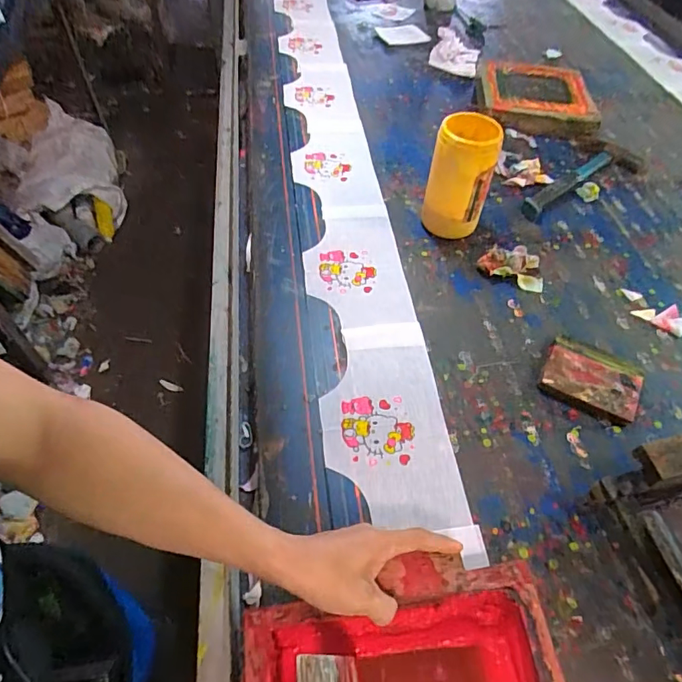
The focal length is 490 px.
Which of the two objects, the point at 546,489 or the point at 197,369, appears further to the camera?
the point at 197,369

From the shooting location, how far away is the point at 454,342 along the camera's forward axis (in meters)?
0.67

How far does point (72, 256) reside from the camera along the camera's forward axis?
188.9 centimetres

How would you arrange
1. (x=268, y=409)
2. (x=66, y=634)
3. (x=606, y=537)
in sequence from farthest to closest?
(x=268, y=409)
(x=606, y=537)
(x=66, y=634)

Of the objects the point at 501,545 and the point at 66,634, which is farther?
the point at 501,545

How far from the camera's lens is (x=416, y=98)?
44.19 inches

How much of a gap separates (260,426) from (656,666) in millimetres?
472

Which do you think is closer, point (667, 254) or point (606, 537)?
point (606, 537)

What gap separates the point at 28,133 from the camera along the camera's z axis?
198.5 centimetres

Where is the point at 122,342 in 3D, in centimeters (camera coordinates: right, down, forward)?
(-77.4, 0.9, 176.1)

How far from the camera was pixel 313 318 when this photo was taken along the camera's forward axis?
69.6 centimetres

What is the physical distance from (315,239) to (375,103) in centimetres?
48.8

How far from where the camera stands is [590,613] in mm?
465

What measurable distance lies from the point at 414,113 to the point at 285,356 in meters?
0.72

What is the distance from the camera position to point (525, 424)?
23.59 inches

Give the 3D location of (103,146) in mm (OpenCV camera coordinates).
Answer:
(-977, -796, 2092)

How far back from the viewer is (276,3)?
4.590ft

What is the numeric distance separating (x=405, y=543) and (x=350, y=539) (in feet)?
0.16

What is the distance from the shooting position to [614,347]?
2.205 ft

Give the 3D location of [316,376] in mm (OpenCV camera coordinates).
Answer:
(-31, 47, 632)

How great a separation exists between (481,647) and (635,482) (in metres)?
0.24

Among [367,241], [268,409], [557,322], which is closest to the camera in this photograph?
[268,409]

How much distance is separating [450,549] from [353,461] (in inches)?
6.52
